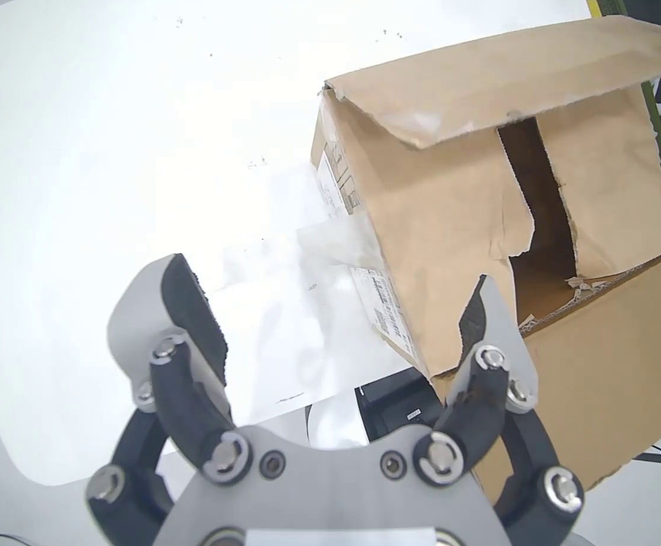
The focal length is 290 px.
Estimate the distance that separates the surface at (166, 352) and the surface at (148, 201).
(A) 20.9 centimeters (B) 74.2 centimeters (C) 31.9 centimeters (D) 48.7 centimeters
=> C
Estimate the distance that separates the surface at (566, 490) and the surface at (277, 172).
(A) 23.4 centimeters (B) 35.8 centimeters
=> B
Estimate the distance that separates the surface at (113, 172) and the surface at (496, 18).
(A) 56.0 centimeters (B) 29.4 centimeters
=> A
